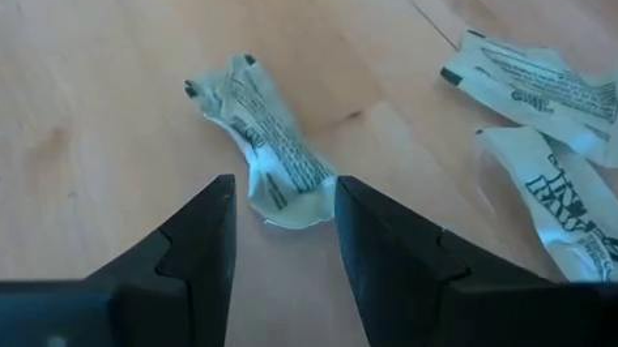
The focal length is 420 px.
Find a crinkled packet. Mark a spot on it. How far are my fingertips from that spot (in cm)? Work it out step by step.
Where the fingertips would meet: pixel (288, 193), depth ≈ 11.0 cm
Crinkled packet: pixel (235, 95), depth ≈ 12.1 cm
Forward = object depth − fingertip depth = 12.1 − 11.0 = 1.1 cm
Right of the fingertips ≈ -1.4 cm
Down from the fingertips ≈ -2.6 cm
Straight-line distance = √(forward² + right² + down²) = √(1.1² + (-1.4)² + (-2.6)²) = 3.2 cm
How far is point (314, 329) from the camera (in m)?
0.100
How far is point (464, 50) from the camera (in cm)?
14.3
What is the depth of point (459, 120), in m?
0.131
